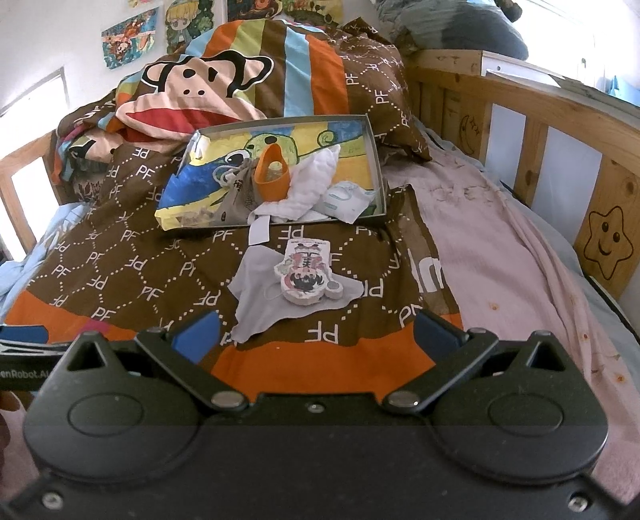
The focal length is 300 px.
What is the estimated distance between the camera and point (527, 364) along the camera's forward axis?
64 millimetres

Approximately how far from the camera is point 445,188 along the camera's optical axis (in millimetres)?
456

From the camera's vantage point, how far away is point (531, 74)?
53.4 cm

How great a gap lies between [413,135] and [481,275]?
401 mm

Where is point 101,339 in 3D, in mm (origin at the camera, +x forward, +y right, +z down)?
(70, -65, 25)

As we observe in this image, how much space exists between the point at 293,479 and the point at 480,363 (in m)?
0.06

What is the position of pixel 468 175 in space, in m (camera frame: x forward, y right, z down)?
(0.492, 0.253, -0.136)

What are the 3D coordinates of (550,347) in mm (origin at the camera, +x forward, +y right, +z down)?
(69, 66, 28)

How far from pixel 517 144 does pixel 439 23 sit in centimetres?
62.8

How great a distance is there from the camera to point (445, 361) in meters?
0.07

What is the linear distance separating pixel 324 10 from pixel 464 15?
66.0cm

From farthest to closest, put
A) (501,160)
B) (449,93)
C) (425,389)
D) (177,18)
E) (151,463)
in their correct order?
(177,18) → (449,93) → (501,160) → (425,389) → (151,463)

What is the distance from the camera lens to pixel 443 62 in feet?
2.35

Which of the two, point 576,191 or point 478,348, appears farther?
point 576,191

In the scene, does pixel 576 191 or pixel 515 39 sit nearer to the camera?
pixel 576 191

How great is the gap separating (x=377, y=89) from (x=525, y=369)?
0.61 m

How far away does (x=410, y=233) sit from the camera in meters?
0.34

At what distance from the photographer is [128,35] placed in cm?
103.0

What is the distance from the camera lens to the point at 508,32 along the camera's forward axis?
66.8cm

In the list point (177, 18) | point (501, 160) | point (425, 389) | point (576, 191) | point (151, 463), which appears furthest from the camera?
point (177, 18)

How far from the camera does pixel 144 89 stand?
1.921 feet

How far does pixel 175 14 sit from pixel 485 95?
1434mm

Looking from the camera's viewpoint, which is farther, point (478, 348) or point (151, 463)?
point (478, 348)
